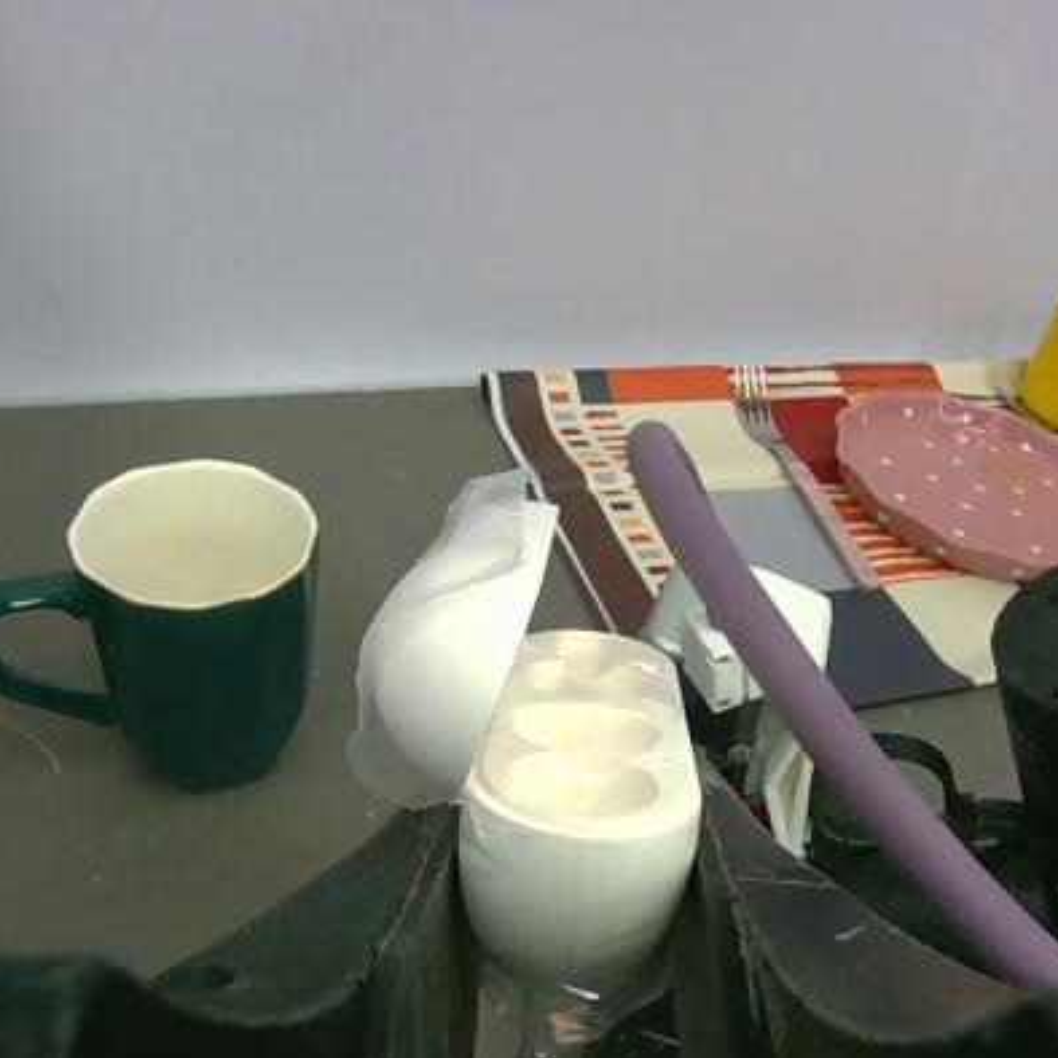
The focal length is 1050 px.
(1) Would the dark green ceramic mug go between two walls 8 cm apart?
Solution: No
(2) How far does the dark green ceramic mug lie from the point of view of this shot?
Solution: 34.7 cm
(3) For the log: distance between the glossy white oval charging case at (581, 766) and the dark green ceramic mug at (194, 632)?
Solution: 27.2 cm
